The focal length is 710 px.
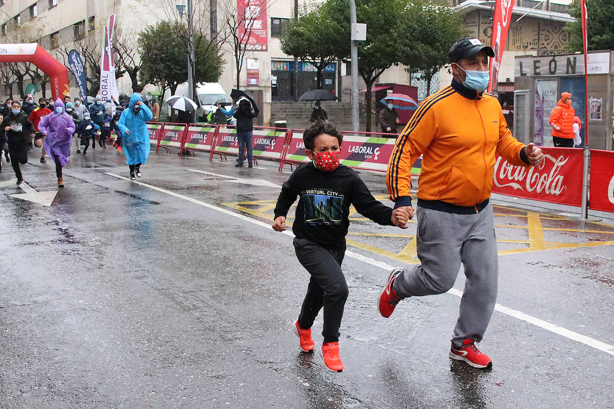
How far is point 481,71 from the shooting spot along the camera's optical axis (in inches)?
161

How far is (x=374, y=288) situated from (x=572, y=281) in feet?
5.78

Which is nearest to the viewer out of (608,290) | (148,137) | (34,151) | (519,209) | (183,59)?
(608,290)

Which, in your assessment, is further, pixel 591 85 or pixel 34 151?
pixel 34 151

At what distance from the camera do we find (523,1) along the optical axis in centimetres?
5100

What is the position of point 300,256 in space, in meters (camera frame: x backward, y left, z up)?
(-4.27, 0.04, -0.32)

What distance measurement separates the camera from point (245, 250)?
299 inches

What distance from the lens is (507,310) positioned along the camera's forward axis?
210 inches

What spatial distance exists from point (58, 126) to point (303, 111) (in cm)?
2999

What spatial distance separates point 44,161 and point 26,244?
11387 mm

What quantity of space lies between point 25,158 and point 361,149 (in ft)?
22.9

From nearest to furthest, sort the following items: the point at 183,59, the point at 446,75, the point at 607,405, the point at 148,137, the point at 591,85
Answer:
the point at 607,405 → the point at 148,137 → the point at 591,85 → the point at 183,59 → the point at 446,75

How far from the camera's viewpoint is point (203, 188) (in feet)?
42.8

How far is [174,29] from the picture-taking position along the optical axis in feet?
121

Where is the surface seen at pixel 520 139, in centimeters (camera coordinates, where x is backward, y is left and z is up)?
(-2089, -629, 192)

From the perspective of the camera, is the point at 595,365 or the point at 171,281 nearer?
the point at 595,365

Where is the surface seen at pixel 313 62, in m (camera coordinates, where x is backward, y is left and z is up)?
(-37.25, -0.34, 7.48)

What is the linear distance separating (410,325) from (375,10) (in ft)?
90.5

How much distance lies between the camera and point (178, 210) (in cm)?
1038

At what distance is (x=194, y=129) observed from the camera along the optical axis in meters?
22.8

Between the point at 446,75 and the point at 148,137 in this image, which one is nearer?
the point at 148,137

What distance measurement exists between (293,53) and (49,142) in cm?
2418

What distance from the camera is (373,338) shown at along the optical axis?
4758 mm
